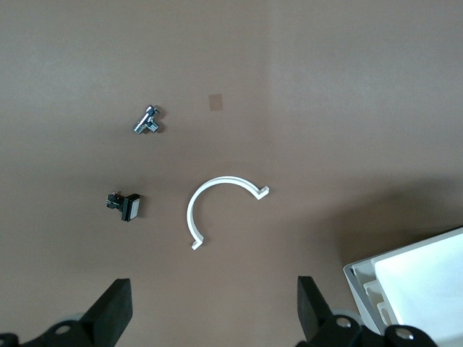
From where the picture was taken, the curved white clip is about 21.6 inches away.
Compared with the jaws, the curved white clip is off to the right.
